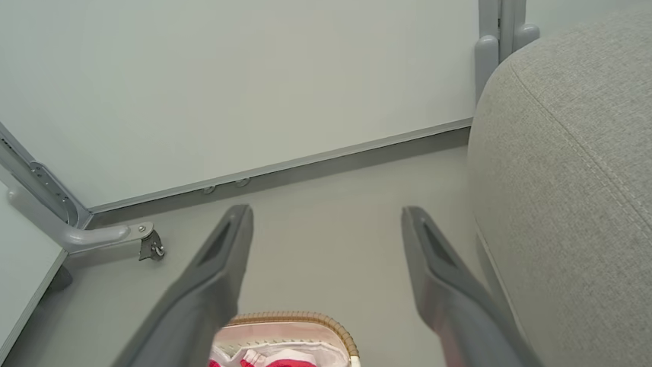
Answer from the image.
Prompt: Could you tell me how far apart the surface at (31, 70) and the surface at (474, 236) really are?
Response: 33.1 inches

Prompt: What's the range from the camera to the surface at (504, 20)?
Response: 24.6 inches

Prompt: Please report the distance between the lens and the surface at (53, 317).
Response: 29.8 inches

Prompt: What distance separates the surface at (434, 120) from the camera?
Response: 29.3 inches

